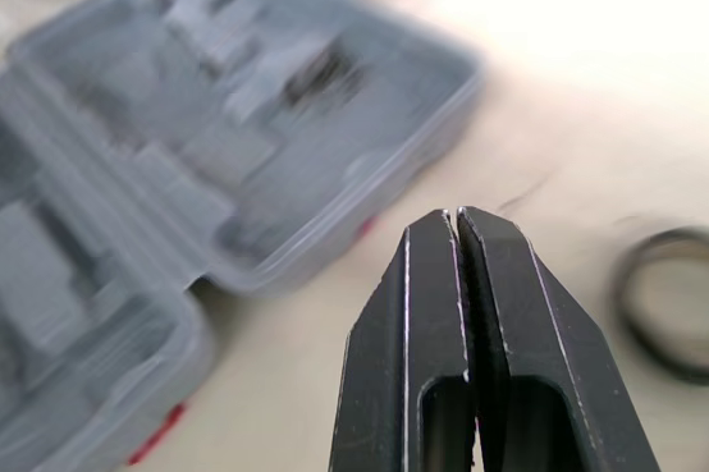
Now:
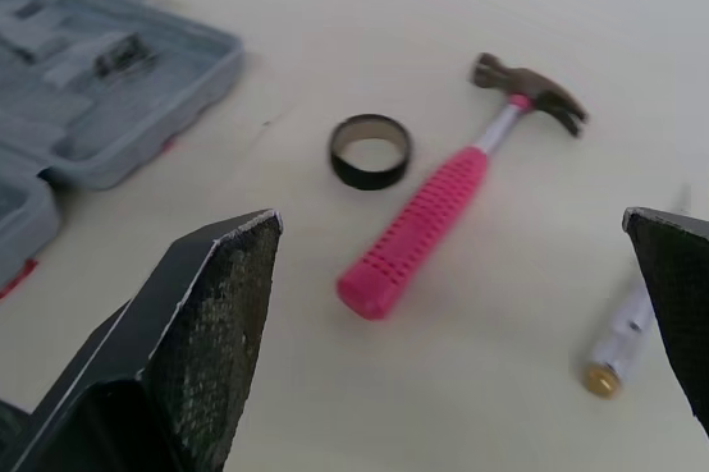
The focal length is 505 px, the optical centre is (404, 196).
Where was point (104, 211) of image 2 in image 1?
[273, 340]
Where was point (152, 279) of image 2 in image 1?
on the gripper
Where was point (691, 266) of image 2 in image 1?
on the gripper
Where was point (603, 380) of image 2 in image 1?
out of view
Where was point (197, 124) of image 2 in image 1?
[409, 197]
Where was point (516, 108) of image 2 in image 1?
out of view
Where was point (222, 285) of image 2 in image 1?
on the gripper
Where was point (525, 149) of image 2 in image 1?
out of view
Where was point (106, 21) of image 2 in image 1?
[306, 17]
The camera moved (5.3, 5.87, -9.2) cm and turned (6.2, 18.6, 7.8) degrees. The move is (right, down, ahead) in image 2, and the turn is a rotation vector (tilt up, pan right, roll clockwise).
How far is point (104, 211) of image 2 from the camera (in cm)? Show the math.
Match in image 1: (273, 340)
Lens distortion: small
Without the rotation = (273, 340) rotated by (-6.2, -18.6, -7.8) degrees = (95, 462)
Disparity in y = 462 - 211 = 251 px
Pixels from centre = 462 - 196 = 266 px
Depth = (focal length * move down - pixels from centre * move ahead) / disparity = (505 * 5.87 - 266 * (-9.2)) / 251 = (2964.35 - (-2447.2)) / 251 = 5411.55 / 251 = 21.6 cm
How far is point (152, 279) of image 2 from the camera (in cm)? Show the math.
Match in image 1: it moves with the camera, so can't triangulate
Depth by eye ~ 6.6 cm
